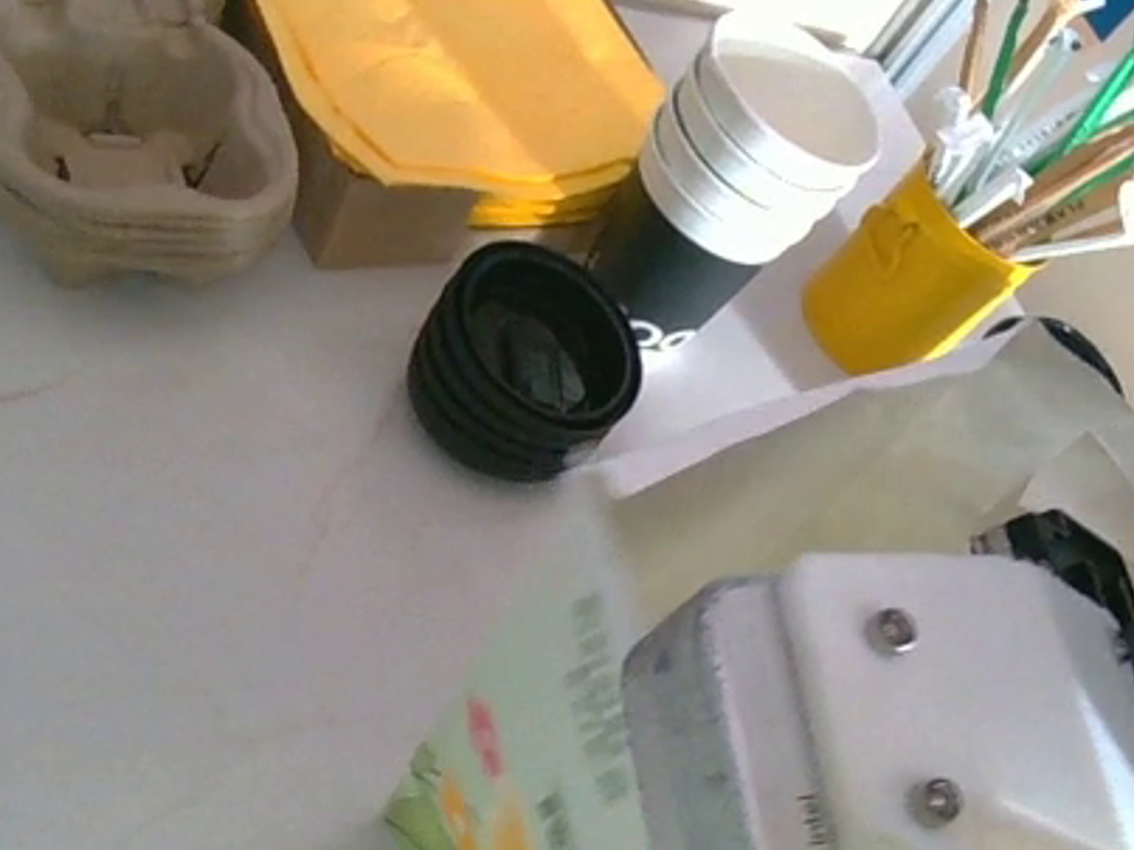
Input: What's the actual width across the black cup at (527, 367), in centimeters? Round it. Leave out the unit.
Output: 8
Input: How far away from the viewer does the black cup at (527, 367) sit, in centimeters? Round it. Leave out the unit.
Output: 46
